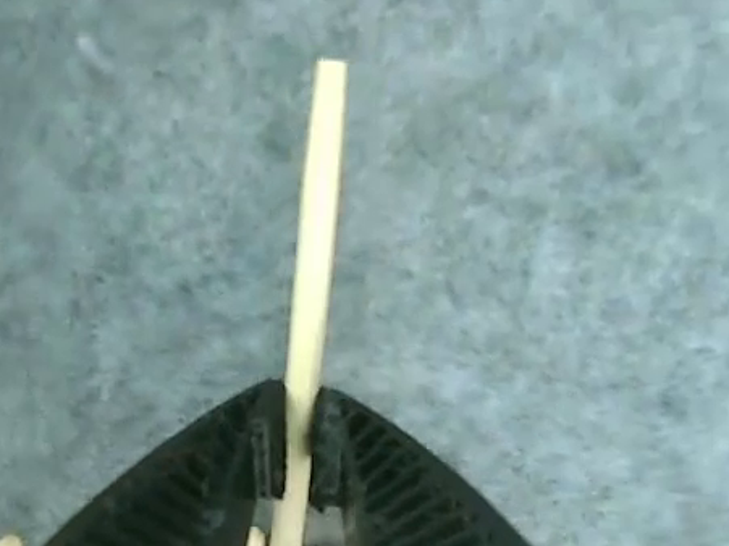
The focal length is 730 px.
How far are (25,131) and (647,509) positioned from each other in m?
0.13

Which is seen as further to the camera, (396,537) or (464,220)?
(464,220)

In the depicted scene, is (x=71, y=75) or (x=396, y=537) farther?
(x=71, y=75)

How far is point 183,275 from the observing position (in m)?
0.12

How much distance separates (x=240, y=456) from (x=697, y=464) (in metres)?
0.08

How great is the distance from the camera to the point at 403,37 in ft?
0.36

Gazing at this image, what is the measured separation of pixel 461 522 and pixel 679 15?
79mm

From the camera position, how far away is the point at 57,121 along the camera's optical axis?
0.12 m

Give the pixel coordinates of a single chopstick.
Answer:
[320, 186]

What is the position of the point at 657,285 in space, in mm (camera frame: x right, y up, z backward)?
(48, -2, -121)

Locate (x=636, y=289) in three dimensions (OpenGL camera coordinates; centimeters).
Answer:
(4.4, -0.3, -12.1)

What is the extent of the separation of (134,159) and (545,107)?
6.6cm

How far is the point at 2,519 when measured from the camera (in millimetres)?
140

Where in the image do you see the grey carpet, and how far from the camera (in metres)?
(582,121), 0.113 metres

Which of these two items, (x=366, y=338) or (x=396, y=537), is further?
(x=366, y=338)

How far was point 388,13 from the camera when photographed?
109mm

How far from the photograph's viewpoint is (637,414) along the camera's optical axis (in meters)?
0.13

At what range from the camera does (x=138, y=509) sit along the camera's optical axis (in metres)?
0.09

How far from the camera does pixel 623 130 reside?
0.11 meters
